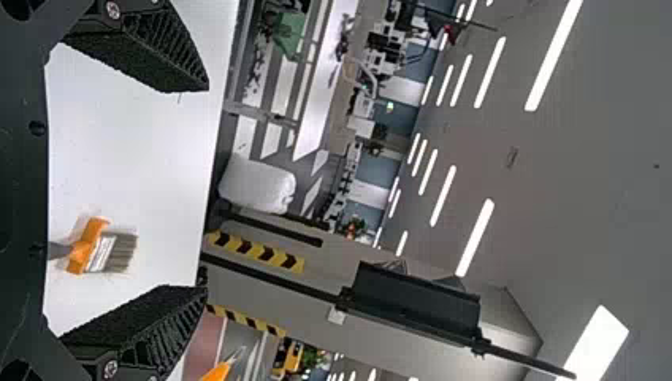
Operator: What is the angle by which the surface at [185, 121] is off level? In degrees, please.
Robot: 0
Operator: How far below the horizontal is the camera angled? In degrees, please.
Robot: 3
